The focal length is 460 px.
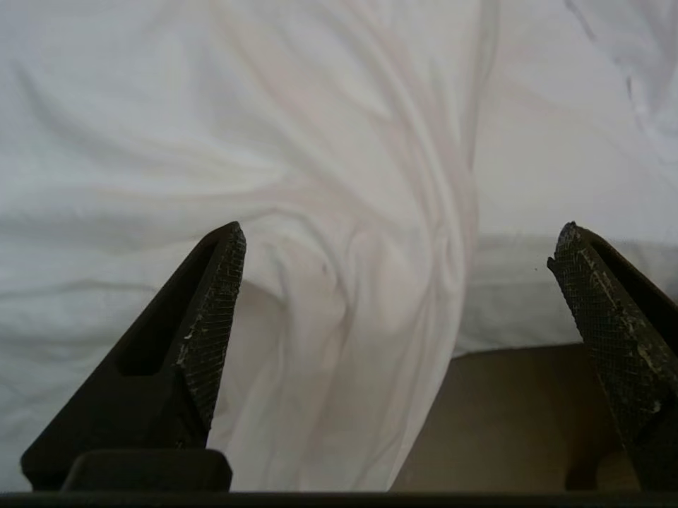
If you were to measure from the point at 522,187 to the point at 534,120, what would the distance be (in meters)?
0.089

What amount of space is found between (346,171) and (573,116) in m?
0.349

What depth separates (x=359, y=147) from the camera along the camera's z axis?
0.866 feet

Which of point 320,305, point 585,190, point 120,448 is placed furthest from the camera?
point 585,190

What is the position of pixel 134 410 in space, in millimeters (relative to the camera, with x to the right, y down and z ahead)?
(-32, 24, 72)

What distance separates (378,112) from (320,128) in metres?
0.042

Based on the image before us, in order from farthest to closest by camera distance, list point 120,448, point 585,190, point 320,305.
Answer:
point 585,190, point 320,305, point 120,448

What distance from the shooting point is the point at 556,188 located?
42.7 centimetres

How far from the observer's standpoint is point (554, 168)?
436 mm

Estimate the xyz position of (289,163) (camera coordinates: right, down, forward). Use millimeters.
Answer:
(-26, -49, 248)

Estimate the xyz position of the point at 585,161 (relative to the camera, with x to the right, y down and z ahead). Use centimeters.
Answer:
(25.0, -9.4, 44.5)

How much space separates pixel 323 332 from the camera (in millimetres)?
215

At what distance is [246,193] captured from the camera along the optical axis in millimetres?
235

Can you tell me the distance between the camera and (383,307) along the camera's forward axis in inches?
8.95

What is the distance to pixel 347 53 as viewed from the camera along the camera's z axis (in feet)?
0.939

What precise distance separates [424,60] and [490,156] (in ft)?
0.484

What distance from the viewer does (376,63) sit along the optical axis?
285 mm

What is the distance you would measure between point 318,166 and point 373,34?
0.348 ft

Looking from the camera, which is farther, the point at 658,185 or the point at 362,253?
the point at 658,185

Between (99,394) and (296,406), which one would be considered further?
(296,406)

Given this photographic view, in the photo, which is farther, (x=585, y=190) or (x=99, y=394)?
(x=585, y=190)

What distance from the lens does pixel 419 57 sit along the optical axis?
317 mm

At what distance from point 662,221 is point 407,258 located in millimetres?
351
